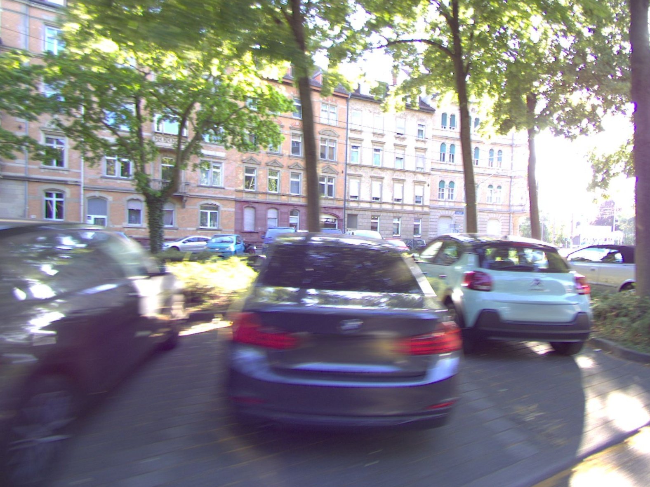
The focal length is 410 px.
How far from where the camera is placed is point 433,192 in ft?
154

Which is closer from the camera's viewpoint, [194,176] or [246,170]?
[194,176]

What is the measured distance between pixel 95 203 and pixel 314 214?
28619 millimetres

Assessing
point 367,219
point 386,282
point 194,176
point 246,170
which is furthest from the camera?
point 367,219

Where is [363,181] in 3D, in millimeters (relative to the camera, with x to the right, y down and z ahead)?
(4166, -6325, 43336)

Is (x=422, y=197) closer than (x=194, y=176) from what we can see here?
No

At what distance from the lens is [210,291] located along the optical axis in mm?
6815

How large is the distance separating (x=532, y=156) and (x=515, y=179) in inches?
1530

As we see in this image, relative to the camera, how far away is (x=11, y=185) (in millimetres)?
28029

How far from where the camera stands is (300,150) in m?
8.14

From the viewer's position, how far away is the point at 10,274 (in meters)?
2.23

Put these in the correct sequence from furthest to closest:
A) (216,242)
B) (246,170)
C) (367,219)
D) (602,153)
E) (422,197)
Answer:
1. (422,197)
2. (367,219)
3. (246,170)
4. (216,242)
5. (602,153)

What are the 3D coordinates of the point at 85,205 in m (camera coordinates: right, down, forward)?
(-17.81, -2.70, 30.69)

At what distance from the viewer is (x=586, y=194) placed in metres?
18.2

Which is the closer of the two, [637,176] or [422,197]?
[637,176]

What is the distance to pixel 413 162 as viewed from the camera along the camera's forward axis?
4572cm

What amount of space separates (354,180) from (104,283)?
40.4 meters

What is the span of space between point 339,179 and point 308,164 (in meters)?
34.0

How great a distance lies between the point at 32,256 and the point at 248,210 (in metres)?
35.2

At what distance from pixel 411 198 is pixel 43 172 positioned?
3411 centimetres

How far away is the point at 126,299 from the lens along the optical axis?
346 centimetres

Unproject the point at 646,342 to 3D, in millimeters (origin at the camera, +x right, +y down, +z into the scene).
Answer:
(4257, 1263, 5283)

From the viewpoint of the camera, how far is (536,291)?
15.6ft
